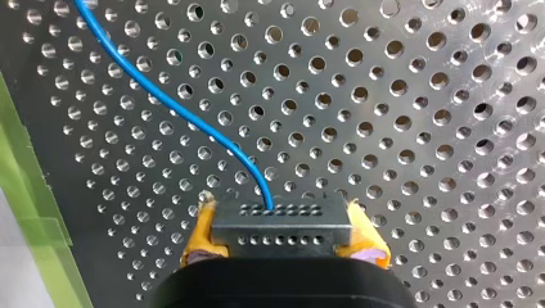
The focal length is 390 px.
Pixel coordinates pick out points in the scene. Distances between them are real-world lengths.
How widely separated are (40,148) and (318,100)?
0.195 m

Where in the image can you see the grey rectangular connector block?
(283, 222)

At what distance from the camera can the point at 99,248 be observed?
29.6 centimetres

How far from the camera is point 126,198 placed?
0.272m

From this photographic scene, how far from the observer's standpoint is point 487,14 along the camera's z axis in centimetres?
18.6

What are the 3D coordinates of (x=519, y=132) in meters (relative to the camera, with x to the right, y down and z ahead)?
(0.129, -0.017, 0.204)

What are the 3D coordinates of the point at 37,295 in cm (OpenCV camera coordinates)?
(-20.4, 11.3, 33.5)

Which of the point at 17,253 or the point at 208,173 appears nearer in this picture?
the point at 208,173

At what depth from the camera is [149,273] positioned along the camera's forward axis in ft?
0.972

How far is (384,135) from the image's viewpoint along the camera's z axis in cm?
21.8

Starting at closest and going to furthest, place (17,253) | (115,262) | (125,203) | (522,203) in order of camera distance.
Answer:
1. (522,203)
2. (125,203)
3. (115,262)
4. (17,253)

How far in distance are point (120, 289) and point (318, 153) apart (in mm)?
198

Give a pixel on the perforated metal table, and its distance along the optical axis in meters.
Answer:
[437,128], 0.211 meters

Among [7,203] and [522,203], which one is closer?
[522,203]

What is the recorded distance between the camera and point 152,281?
0.980 ft

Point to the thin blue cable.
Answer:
(170, 103)

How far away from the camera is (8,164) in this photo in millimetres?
281

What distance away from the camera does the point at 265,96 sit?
224mm

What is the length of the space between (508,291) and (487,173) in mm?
84

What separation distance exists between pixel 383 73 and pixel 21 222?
28.8 centimetres
